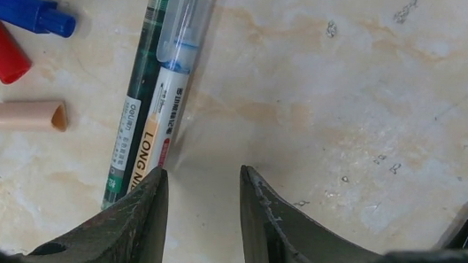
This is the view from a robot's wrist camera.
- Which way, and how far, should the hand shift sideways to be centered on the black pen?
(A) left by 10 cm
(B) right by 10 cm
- (B) right by 10 cm
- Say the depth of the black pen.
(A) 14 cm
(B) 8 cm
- (A) 14 cm
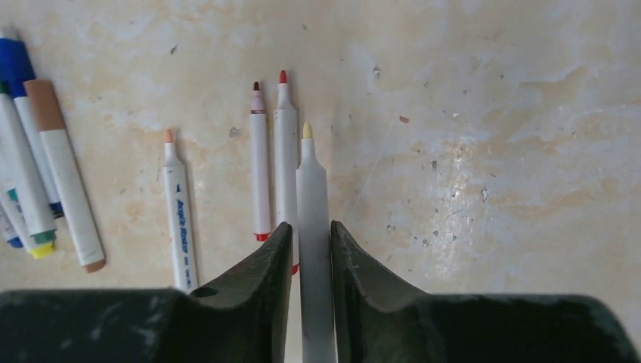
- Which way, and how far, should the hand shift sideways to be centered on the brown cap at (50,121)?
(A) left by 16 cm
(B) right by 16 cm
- (A) left by 16 cm
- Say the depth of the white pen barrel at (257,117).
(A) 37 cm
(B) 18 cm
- (B) 18 cm
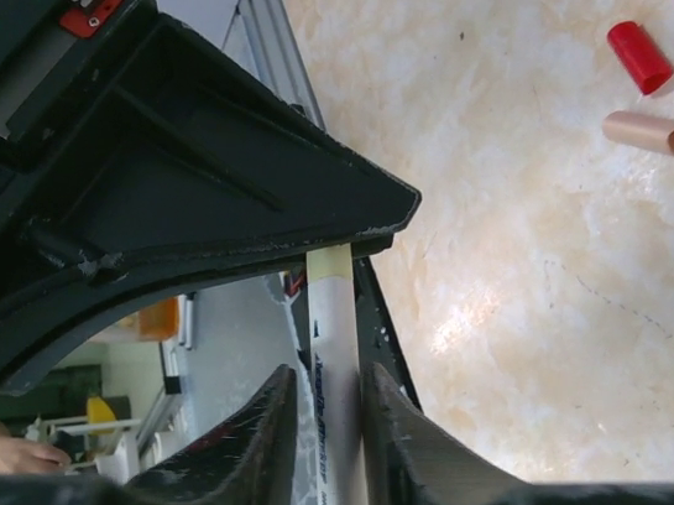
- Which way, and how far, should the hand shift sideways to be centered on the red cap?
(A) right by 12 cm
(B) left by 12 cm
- (A) right by 12 cm
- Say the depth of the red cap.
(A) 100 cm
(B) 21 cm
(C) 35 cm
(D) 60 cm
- (B) 21 cm
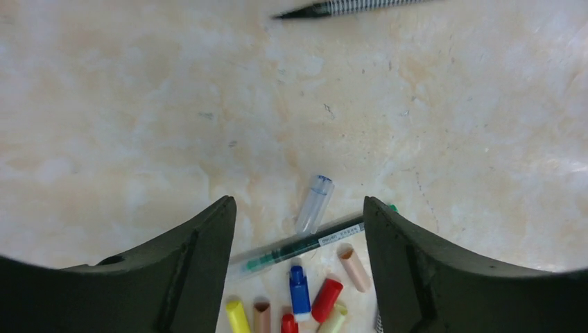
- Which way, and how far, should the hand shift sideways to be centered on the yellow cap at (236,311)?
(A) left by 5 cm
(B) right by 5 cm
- (A) left by 5 cm
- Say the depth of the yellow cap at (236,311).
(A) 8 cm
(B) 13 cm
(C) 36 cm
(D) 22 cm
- (D) 22 cm
